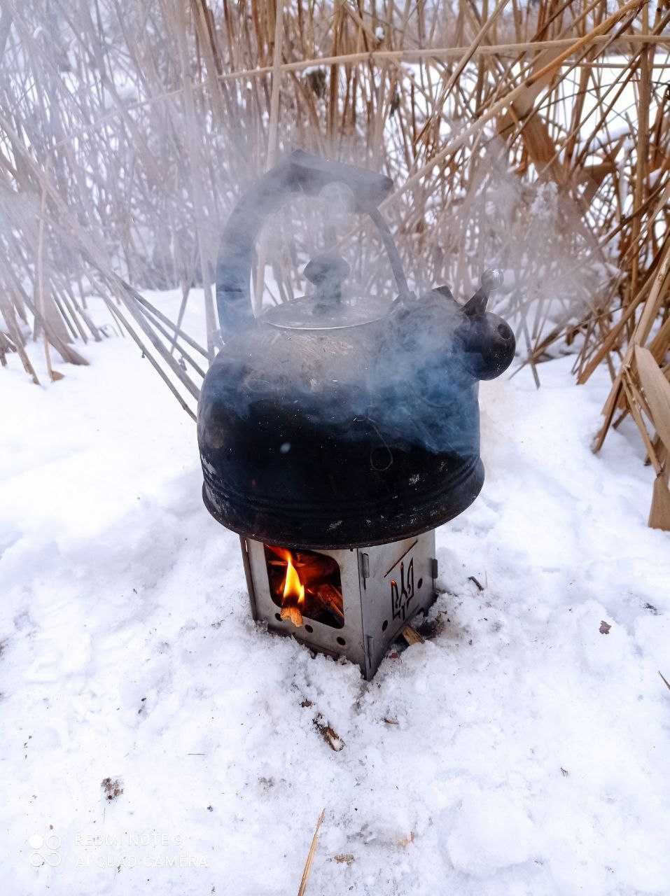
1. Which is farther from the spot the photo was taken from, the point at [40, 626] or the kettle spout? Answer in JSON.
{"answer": "point at [40, 626]"}
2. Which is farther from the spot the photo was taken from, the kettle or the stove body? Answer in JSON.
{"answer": "stove body"}
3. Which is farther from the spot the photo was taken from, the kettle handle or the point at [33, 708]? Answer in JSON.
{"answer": "point at [33, 708]"}
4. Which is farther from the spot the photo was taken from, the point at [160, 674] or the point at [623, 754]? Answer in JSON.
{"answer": "point at [160, 674]"}
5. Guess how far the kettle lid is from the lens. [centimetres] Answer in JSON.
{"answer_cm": 51.9}
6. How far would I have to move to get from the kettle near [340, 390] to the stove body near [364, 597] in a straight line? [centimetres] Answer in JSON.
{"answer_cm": 18.9}
